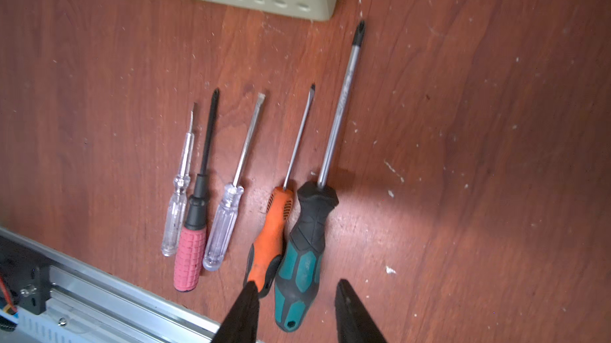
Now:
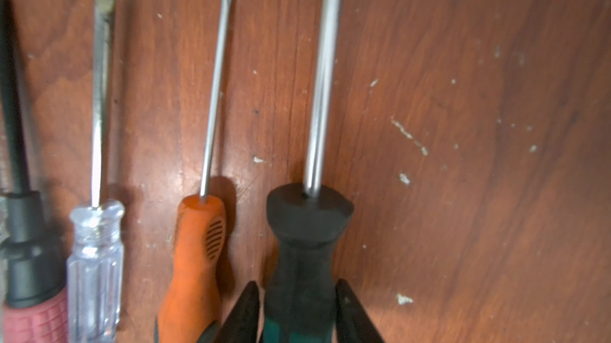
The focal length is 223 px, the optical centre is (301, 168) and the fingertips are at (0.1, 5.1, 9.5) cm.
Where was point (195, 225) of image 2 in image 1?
[280, 199]
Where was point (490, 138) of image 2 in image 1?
[440, 177]
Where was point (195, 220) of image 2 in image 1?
[281, 197]
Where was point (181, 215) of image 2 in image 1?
[274, 194]
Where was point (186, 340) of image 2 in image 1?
[267, 257]
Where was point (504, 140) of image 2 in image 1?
[448, 179]
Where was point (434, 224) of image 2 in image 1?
[408, 223]
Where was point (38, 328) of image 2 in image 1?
[195, 242]
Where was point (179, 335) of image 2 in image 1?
[264, 254]
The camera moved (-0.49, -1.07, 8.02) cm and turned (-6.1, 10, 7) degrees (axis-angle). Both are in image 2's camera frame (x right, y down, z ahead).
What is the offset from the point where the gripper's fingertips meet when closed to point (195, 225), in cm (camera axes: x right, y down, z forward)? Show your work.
Match in image 1: (280, 199)
Lens distortion: small
Corrected for the turn = (280, 199) rotated by (6.1, -10, -7) degrees = (243, 180)
Shift in x = 243 - 195 = 48 px
Pixels from centre = 243 - 301 = -58 px
Depth = (focal length * move right - pixels from centre * move ahead) / shift = (223 * (-0.49) - (-58) * 8.02) / 48 = (-109.27 - (-465.16)) / 48 = 355.89 / 48 = 7.4 cm
Right of the camera = (x - centre x) * depth / focal length = (195 - 301) * 7.4 / 223 = -3.5 cm
Down from the camera = (y - centre y) * depth / focal length = (225 - 168) * 7.4 / 223 = 1.9 cm
Offset = (right, down, depth) - fingertips = (-3.5, 1.9, 7.4) - (0.1, 5.1, 9.5) = (-3.6, -3.2, -2.1) cm
Is that point where the fingertips would close? no
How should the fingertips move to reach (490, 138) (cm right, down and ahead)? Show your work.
Match in image 1: (440, 177)
Lens distortion: small
Corrected for the turn = (440, 177) rotated by (6.1, -10, -7) degrees = (390, 140)
Shift in x = 390 - 490 = -100 px
Pixels from centre = 390 - 301 = 89 px
Depth = (focal length * move right - pixels from centre * move ahead) / shift = (223 * (-0.49) - 89 * 8.02) / (-100) = (-109.27 - 713.78) / (-100) = -823.05 / (-100) = 8.2 cm
Right of the camera = (x - centre x) * depth / focal length = (490 - 301) * 8.2 / 223 = 6.9 cm
Down from the camera = (y - centre y) * depth / focal length = (138 - 168) * 8.2 / 223 = -1.1 cm
Offset = (right, down, depth) - fingertips = (6.9, -1.1, 8.2) - (0.1, 5.1, 9.5) = (6.8, -6.2, -1.3) cm
Is that point where the fingertips would close? no
